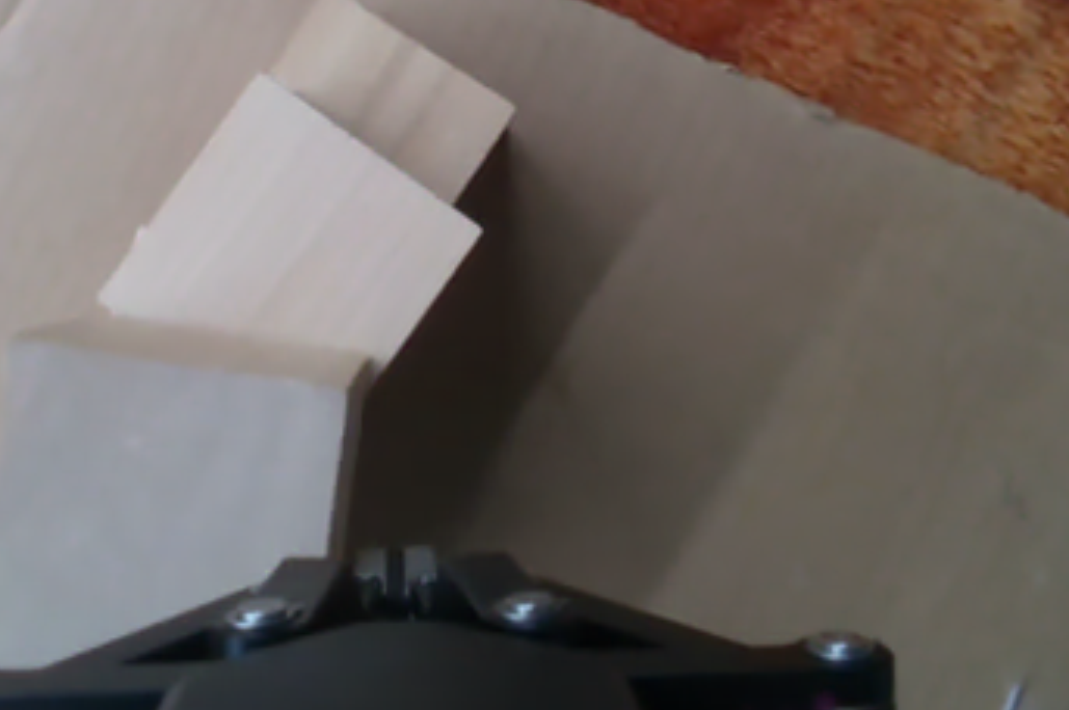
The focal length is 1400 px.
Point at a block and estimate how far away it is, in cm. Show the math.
Position in the image: (406, 104)
Endpoints: (299, 32), (485, 157)
Size in the image = sqrt((485 - 299)**2 + (157 - 32)**2) = 224 px
Physical size ~ 5.7 cm
Depth = focal length * physical size / size in the image = 1400 * 5.7 / 224 = 35.6 cm
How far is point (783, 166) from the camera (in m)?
0.419
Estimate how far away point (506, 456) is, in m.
0.416
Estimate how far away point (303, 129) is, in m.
0.299
